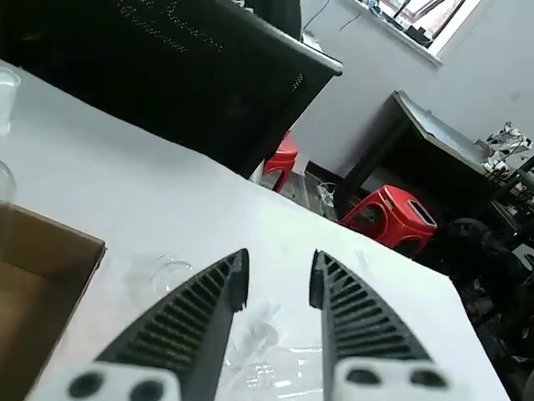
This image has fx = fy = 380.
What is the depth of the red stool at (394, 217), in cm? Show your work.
Physical size ~ 33.9 cm
Endpoints: (361, 202), (432, 236)
Size in the image = sqrt((432 - 361)**2 + (236 - 202)**2) = 79 px
Distance from the camera = focal length * physical size / size in the image = 380 * 33.9 / 79 = 163.1 cm
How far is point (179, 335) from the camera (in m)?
0.090
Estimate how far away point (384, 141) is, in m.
2.046
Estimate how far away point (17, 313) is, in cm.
24.1
